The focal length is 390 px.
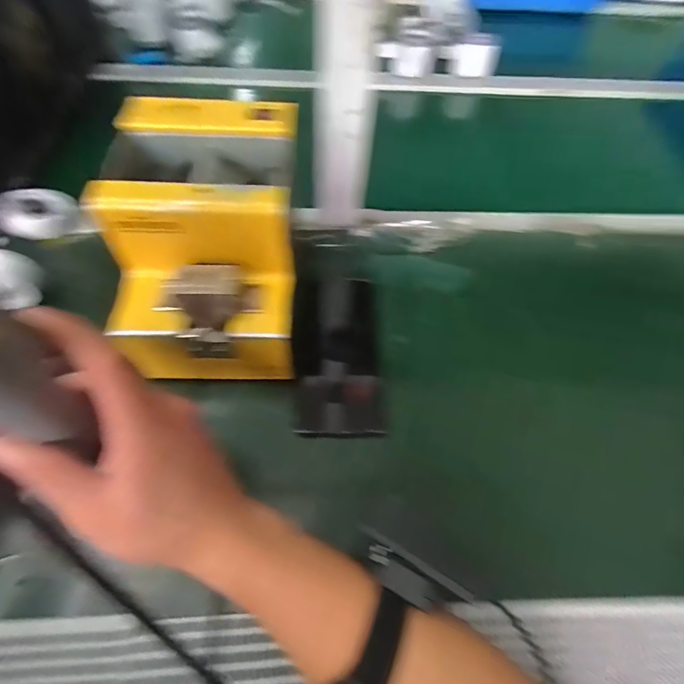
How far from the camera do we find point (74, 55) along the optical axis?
1.924 feet

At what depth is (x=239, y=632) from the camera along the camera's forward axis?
0.251 metres

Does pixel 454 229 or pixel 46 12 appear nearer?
pixel 454 229

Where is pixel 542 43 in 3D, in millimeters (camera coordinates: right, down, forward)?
(471, -703, 917)

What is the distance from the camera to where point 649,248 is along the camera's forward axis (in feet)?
1.493

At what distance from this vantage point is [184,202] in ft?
0.857

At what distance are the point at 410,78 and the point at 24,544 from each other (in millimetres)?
769

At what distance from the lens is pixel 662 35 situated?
830 millimetres

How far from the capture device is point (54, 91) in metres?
0.542

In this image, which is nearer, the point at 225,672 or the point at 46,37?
the point at 225,672

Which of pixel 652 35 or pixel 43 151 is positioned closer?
pixel 43 151

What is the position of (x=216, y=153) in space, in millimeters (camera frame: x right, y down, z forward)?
(-98, -147, 305)

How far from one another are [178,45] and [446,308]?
0.646 metres

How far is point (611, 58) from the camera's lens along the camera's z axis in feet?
2.926

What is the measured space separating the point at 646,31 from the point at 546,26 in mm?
200

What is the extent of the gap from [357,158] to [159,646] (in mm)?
411

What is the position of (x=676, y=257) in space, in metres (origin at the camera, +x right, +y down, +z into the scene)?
(0.381, -0.096, 0.443)

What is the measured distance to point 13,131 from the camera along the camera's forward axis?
18.69 inches

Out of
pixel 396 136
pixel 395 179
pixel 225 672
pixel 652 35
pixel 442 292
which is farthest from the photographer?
pixel 652 35

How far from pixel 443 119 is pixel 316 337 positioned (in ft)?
1.452

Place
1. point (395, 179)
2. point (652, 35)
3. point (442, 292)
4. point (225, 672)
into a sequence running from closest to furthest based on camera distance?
1. point (225, 672)
2. point (442, 292)
3. point (395, 179)
4. point (652, 35)

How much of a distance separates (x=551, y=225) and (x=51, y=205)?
1.882 feet

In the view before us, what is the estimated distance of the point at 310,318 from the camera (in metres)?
0.585
